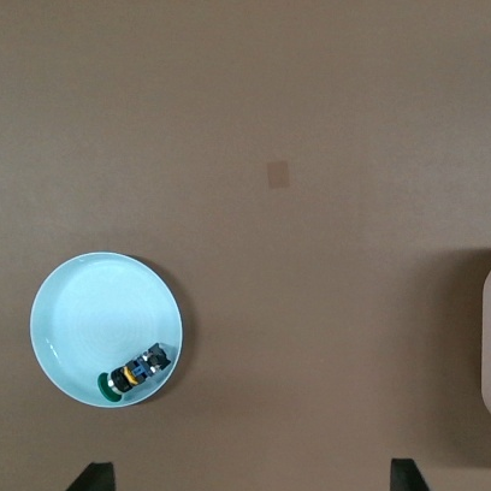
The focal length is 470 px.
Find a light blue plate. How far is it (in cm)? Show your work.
Position in the image: (104, 307)
Opposite edges: (106, 253), (106, 407)
Size in pixels = 407 - 253 = 154 px
Actual size: about 18.2 cm
Distance = focal length * actual size / size in pixels = 470 * 18.2 / 154 = 55.5 cm
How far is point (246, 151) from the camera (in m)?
0.529
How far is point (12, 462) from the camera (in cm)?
58.8
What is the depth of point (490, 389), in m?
0.436
